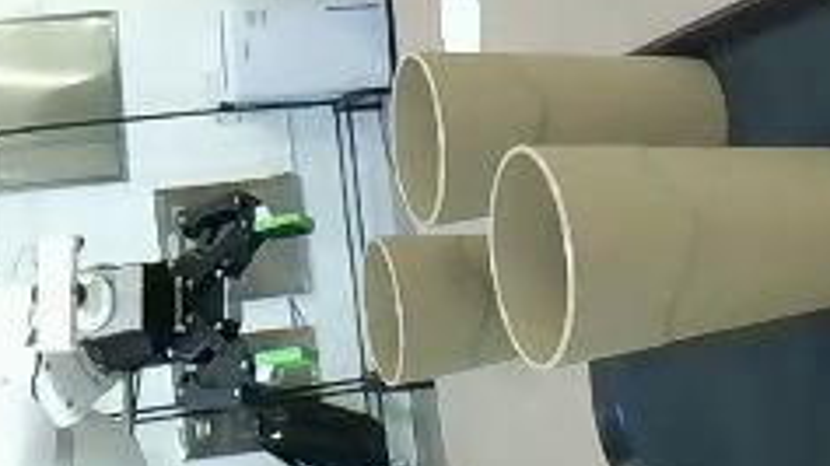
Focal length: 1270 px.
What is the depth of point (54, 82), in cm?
412.6
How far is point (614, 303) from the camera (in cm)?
45.6
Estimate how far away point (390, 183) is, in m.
4.469
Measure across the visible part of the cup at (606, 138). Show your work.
Real size: about 16.8 cm
Edges: (393, 138), (723, 138)
Size in pixels = 723 - 393 = 330 px
